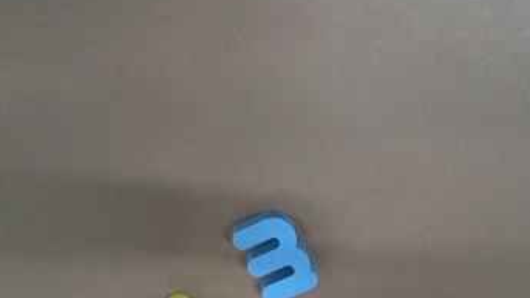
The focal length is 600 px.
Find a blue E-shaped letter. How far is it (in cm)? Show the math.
Location: (275, 257)
Opposite edges: (247, 269), (301, 243)
Apparent span = sqrt((301 - 247)**2 + (269 - 243)**2) = 60 px
True span ~ 2.5 cm
Depth = focal length * true span / apparent span = 600 * 2.5 / 60 = 25.0 cm
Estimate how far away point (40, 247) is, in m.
0.25
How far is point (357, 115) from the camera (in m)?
0.23
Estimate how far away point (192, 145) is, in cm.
23.6
